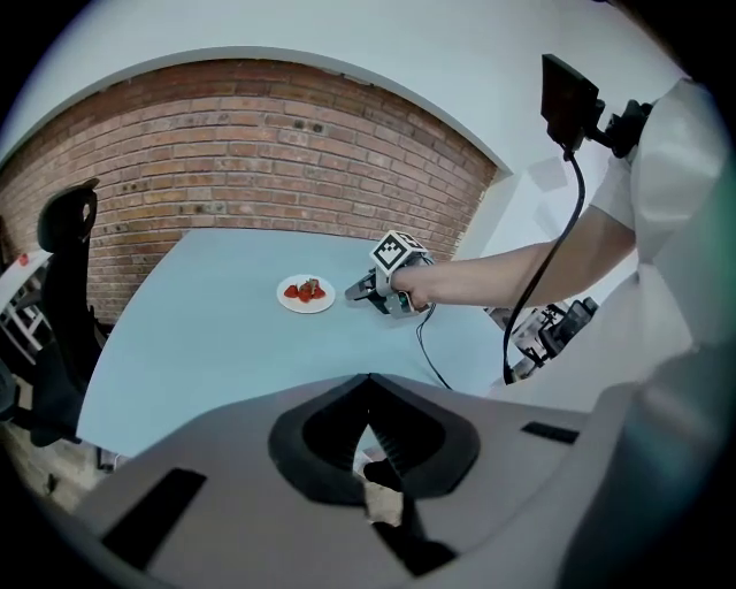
[request] depth of the brick wall at (266,151)
Report lengths in cm. Leave out the unit.
[reply] 49
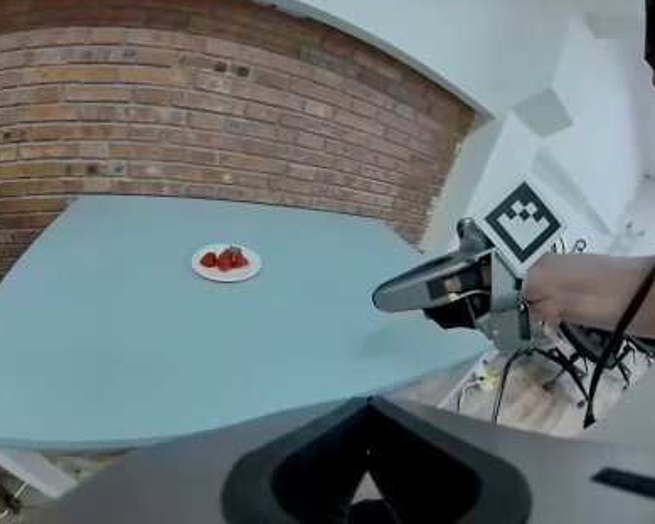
[request] depth of the brick wall at (165,103)
Report lengths in cm. Leave out the unit.
[reply] 68
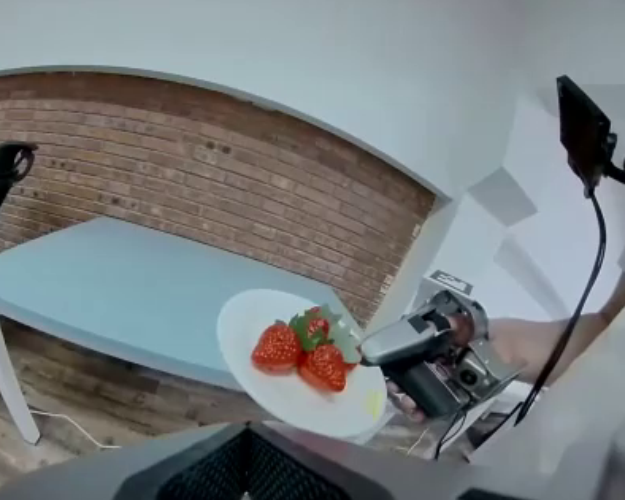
[request] depth of the spot at (126,205)
Report lengths in cm. Leave out the unit.
[reply] 94
